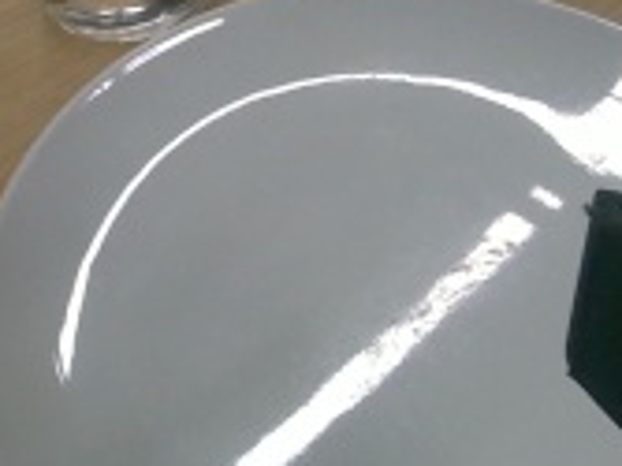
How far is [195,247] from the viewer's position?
0.213 meters

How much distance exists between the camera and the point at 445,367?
0.657 feet

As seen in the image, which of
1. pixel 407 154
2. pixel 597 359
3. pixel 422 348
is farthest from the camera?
pixel 407 154

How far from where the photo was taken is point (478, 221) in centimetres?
22.2

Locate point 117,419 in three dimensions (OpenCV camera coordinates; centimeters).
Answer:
(-4.5, 4.3, 18.4)

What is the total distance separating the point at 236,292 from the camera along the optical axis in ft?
0.680

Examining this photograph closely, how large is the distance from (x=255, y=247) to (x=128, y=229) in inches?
1.34

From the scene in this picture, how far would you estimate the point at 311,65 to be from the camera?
0.798 ft

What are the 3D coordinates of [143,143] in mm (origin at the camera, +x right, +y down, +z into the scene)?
(-47, -25, 224)

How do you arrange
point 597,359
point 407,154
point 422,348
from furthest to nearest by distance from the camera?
point 407,154 > point 422,348 > point 597,359

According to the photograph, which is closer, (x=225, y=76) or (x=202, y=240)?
(x=202, y=240)

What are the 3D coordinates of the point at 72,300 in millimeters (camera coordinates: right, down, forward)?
(-60, 17, 198)

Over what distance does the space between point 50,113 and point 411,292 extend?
124 millimetres

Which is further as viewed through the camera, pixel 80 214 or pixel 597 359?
pixel 80 214

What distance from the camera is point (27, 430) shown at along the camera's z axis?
0.172 metres

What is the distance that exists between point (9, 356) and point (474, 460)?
0.105 m

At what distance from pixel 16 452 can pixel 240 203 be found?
3.51 inches

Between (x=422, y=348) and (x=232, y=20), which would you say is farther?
(x=232, y=20)

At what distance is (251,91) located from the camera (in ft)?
0.783

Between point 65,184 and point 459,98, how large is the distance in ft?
0.375

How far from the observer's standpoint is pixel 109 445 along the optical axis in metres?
0.179

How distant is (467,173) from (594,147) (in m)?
0.034

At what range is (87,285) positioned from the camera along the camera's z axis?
0.202m
